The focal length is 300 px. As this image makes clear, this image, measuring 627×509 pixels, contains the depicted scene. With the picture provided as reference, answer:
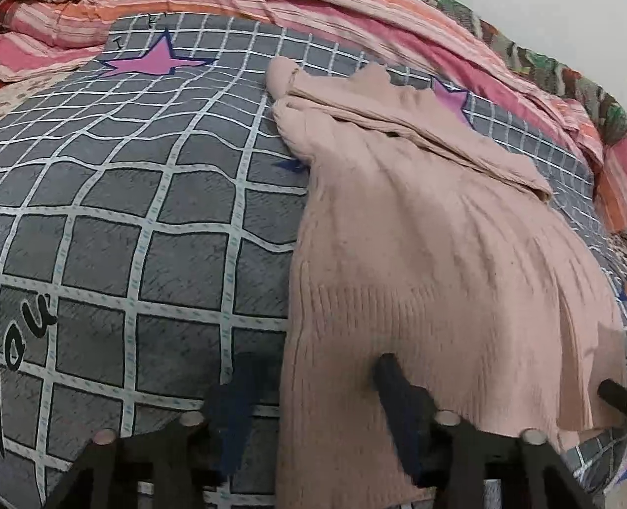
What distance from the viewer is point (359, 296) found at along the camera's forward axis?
122mm

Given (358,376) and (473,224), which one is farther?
(473,224)

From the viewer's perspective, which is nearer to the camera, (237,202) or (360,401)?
(360,401)

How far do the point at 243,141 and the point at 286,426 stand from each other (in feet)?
0.534

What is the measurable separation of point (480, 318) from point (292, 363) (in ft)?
0.314

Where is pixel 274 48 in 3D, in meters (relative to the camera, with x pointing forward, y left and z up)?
(0.373, 0.058, 0.307)

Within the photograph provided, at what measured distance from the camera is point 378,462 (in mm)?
99

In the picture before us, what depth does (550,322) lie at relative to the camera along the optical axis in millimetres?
150

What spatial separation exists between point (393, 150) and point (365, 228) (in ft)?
0.398

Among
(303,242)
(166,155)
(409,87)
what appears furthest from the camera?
(409,87)

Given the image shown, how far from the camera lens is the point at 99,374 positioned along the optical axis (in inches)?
3.69

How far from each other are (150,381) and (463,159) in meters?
0.328

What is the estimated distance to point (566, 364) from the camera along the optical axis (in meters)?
0.139

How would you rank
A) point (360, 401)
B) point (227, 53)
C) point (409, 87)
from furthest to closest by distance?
point (409, 87), point (227, 53), point (360, 401)

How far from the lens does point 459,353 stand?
124 mm

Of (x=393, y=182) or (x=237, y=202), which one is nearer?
(x=237, y=202)

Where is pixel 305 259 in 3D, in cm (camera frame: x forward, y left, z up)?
(12.5, 0.3, -0.2)

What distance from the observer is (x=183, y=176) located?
0.145 meters

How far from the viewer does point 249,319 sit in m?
0.116

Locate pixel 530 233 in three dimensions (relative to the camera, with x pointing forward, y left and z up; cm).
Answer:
(19.6, -17.1, 2.1)

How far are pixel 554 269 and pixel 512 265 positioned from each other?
0.187 feet

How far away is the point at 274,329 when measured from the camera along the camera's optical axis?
0.117 m

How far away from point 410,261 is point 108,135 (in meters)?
0.207
